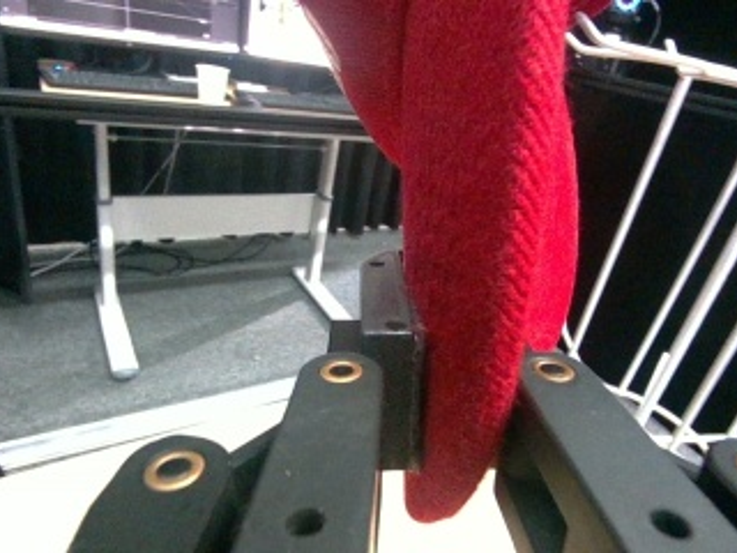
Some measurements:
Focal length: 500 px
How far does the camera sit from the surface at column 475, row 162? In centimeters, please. about 6.8 cm
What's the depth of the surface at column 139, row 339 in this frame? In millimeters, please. about 1555 mm
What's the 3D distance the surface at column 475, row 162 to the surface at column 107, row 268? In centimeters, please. about 169.6 cm
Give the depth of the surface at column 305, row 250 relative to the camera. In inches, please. about 92.4 in
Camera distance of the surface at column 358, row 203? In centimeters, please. about 254.6 cm
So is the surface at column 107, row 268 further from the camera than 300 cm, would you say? no
